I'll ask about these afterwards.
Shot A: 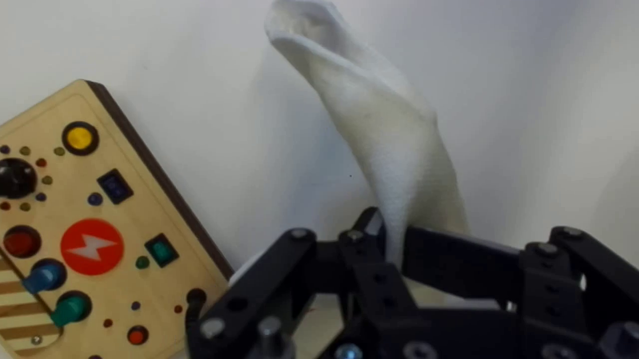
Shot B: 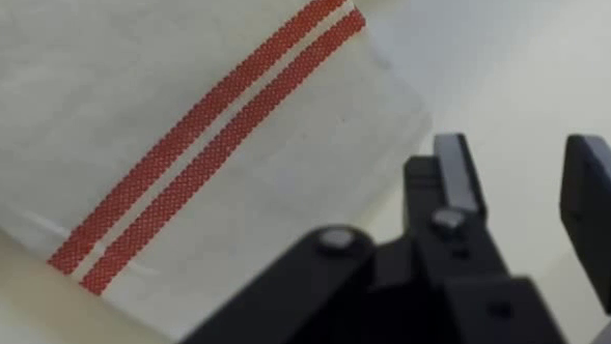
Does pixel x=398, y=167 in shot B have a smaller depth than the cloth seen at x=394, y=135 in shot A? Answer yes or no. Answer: No.
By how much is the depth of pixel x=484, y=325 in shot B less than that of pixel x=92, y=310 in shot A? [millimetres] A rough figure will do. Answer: 153 mm.
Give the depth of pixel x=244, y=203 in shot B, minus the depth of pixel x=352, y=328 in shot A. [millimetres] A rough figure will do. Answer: 223 mm.
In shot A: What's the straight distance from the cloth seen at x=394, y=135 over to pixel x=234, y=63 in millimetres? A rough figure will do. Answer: Roughly 178 mm.
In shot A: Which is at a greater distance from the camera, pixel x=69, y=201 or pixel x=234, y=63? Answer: Pixel x=234, y=63.
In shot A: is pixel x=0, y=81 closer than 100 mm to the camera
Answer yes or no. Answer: No.
